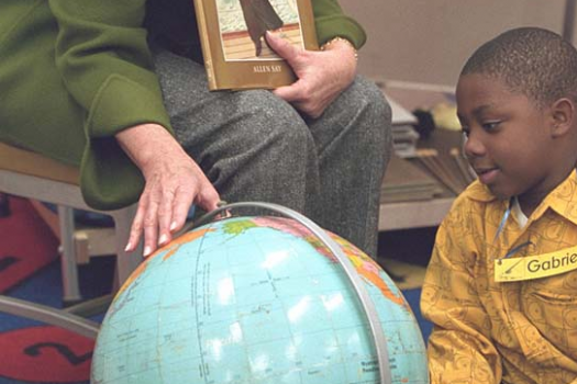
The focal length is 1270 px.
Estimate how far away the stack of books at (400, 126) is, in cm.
362.5
